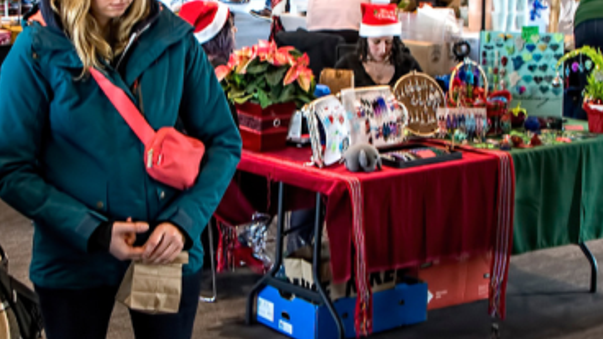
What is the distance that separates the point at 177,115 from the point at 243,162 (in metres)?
1.84

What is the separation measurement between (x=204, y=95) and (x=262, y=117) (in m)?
1.83

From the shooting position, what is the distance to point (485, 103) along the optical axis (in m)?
4.92

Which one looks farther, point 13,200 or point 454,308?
point 454,308

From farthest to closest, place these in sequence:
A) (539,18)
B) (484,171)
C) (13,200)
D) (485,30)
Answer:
(539,18), (485,30), (484,171), (13,200)

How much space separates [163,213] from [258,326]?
221cm

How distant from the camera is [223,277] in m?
5.41

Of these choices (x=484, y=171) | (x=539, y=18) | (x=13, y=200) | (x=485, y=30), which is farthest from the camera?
(x=539, y=18)

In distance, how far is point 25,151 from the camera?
2.59 meters

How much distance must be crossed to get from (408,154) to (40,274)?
2120 mm

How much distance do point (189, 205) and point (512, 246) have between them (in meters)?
2.27

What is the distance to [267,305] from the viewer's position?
4770 millimetres

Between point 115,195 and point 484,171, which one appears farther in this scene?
point 484,171

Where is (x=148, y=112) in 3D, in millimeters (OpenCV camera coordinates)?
(-327, -122, 2627)

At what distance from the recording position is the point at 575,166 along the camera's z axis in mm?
4887

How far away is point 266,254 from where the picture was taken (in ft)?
16.3

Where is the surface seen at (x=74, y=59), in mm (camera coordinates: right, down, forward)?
(-473, -229, 2562)

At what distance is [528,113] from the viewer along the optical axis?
5.23m

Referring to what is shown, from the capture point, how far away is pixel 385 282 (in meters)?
4.76

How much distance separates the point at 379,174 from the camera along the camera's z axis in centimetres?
426

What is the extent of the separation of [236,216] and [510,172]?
1044mm

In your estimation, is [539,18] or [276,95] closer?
[276,95]

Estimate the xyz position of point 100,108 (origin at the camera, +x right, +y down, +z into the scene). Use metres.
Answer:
(-0.42, -0.13, 2.59)
